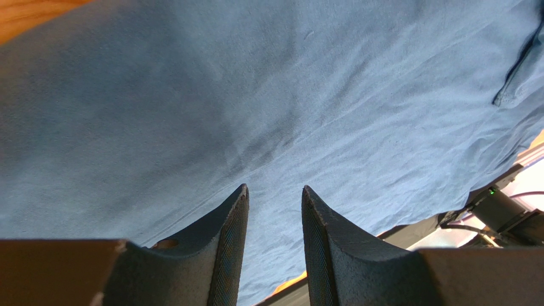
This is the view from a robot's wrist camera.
Input: how far forward along the approach axis is the cloth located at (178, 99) relative to the finger tips
Output: approx. 1.5 cm
Input: sideways move needed to align with the cloth?
Output: left: 4.2 cm
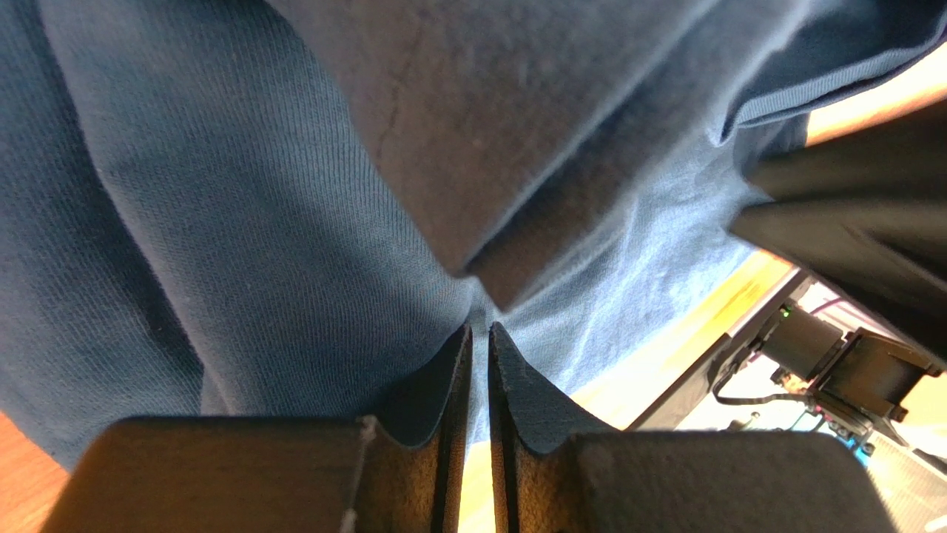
Input: sideways move needed to align with the blue cloth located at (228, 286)?
Output: left: 4.6 cm
